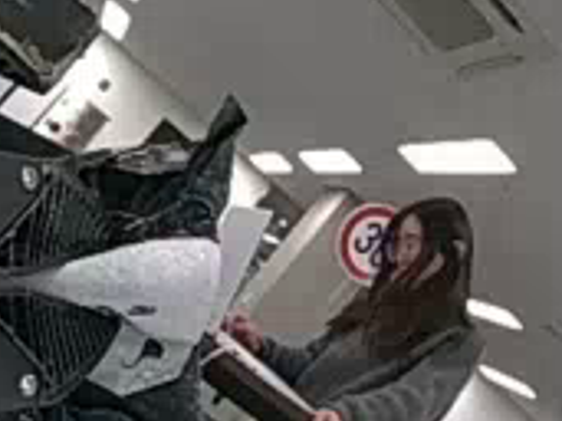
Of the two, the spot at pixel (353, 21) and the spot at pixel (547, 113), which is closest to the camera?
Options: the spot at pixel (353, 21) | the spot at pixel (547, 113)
the spot at pixel (547, 113)
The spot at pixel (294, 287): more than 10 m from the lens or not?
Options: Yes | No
No
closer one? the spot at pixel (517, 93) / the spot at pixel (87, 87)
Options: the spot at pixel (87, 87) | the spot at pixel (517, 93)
the spot at pixel (517, 93)
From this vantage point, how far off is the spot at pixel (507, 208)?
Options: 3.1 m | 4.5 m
4.5 m
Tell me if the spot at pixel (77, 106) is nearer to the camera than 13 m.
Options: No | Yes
Yes
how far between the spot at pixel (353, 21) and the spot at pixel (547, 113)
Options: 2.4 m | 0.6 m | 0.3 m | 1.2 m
1.2 m
